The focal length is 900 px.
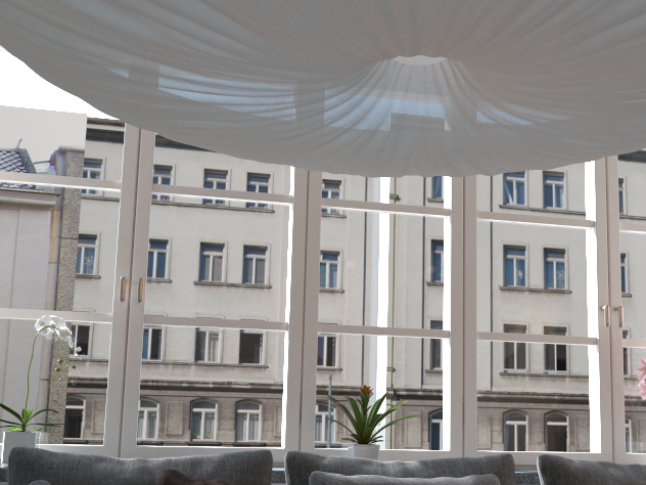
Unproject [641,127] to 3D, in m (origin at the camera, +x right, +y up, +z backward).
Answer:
(0.54, 0.19, -1.51)

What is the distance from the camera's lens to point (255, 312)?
58.7 meters

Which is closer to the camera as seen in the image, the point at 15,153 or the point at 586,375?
the point at 586,375

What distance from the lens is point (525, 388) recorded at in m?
51.7

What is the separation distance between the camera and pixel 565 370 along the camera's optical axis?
5123 centimetres

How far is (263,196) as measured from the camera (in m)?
3.76

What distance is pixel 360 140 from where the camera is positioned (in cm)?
160

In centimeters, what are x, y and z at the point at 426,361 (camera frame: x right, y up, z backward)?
(623, -715, -5376)

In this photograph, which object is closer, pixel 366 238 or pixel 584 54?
pixel 584 54

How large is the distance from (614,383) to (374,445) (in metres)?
1.19

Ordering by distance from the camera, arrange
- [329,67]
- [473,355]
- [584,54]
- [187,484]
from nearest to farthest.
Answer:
[584,54], [329,67], [187,484], [473,355]

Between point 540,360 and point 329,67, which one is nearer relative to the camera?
point 329,67

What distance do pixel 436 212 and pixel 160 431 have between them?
184 feet

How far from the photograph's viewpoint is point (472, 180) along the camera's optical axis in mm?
3945

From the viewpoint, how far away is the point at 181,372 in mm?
58425

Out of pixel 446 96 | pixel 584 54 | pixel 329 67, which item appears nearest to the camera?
pixel 584 54

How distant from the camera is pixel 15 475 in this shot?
9.19 ft

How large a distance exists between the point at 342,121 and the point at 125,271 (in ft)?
7.30

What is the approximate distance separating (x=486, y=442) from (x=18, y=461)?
51.1 metres

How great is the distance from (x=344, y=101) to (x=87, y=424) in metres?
59.7

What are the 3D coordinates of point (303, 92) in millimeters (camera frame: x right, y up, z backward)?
(-30, 228, -1397)

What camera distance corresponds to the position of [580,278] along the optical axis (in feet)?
171

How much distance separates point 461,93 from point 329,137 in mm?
250
